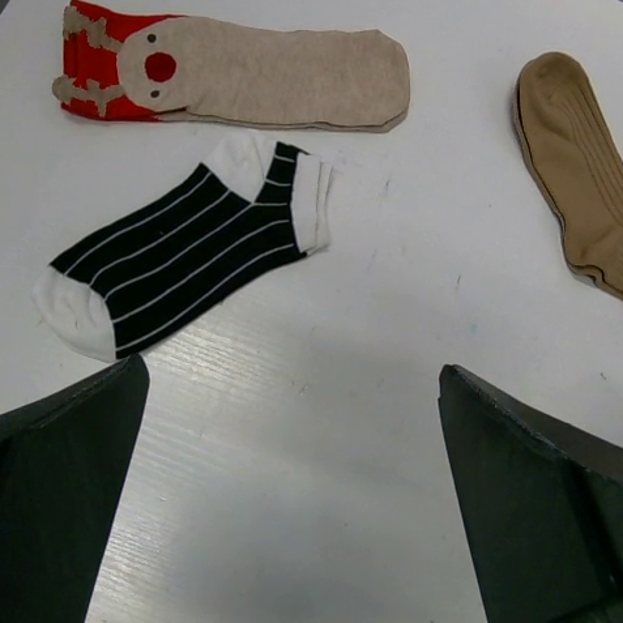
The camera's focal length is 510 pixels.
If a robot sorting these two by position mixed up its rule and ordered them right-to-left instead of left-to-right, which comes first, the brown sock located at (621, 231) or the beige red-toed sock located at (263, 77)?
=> The brown sock
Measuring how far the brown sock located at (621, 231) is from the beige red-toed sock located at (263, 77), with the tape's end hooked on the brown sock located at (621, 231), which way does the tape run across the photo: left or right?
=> Left
